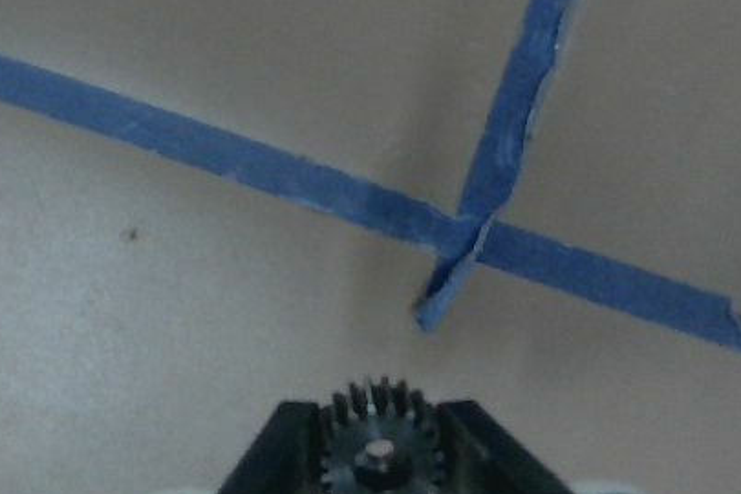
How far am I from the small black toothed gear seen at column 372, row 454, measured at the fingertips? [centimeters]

~1.5 centimeters

